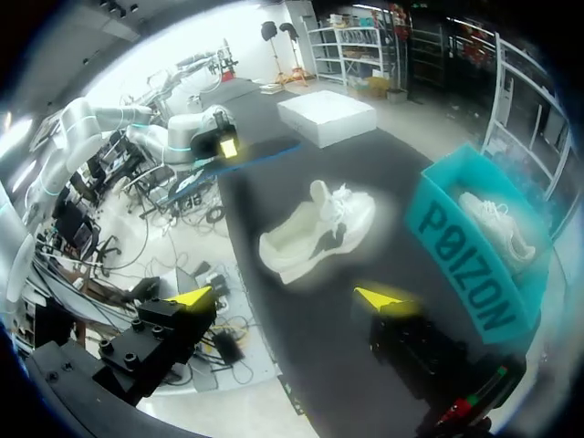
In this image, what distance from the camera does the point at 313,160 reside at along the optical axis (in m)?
0.629

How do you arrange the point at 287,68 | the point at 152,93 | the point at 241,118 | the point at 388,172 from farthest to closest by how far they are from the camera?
the point at 287,68 > the point at 152,93 > the point at 241,118 > the point at 388,172

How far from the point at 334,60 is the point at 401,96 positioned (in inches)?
79.00

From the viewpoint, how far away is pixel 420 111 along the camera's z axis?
2178 millimetres

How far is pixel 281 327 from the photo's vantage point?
342 millimetres

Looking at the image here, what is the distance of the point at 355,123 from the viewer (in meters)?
0.635

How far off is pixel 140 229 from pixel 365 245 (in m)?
2.446

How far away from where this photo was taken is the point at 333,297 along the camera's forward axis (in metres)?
0.358

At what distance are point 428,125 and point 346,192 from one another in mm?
2749

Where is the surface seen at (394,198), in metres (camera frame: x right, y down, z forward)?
(0.297, -0.062, 0.464)

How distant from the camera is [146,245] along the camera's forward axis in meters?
1.680

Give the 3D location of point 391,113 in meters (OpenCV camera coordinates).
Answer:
(1.577, -1.599, 2.219)

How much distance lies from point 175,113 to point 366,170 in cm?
428.2

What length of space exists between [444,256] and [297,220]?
0.332 meters

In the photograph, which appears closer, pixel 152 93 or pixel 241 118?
pixel 241 118

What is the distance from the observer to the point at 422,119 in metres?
2.031

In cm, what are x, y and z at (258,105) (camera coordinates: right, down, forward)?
(-19.0, -81.1, 116.8)

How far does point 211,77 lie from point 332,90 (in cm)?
257.3

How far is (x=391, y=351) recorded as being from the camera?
5.7 cm

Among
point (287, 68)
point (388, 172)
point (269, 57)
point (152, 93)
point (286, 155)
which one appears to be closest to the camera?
point (388, 172)

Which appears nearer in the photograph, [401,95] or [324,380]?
[324,380]

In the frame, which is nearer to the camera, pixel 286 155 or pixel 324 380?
pixel 324 380

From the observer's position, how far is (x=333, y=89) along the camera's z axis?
3.260 m
